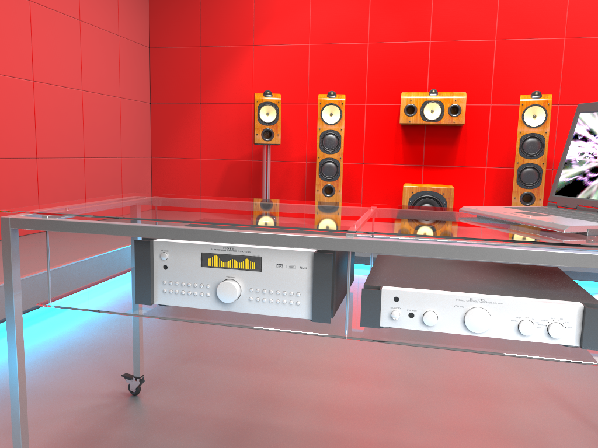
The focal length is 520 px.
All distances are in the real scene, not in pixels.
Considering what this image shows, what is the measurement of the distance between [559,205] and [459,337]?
1.74 feet

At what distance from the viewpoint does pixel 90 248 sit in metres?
3.02

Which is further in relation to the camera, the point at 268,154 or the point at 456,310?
the point at 268,154

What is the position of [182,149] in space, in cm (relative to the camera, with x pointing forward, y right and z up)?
(480, -108, 70)

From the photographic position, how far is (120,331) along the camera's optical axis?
2376 mm

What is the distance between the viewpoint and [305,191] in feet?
15.0

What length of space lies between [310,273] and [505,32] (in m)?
3.76

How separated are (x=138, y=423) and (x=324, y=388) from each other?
0.64 m

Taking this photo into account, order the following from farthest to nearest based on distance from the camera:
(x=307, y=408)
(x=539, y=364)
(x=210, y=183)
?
(x=210, y=183) → (x=539, y=364) → (x=307, y=408)

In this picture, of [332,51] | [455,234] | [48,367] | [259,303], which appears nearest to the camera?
[455,234]

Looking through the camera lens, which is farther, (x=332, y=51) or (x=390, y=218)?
(x=332, y=51)

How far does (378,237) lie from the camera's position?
3688mm

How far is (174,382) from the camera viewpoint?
187cm

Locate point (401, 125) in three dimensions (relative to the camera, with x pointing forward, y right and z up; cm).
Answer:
(432, 86, 82)

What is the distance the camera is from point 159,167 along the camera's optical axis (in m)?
4.88

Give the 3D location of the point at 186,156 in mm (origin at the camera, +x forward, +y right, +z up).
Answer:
(4802, -1042, 625)

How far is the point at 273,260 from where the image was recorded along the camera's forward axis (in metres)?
1.06

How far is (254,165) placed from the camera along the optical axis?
4.66 meters

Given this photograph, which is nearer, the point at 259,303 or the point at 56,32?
the point at 259,303

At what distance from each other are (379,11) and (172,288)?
3.77 metres

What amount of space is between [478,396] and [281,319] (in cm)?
106

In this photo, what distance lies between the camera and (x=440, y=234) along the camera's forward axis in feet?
3.10

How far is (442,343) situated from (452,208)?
543mm
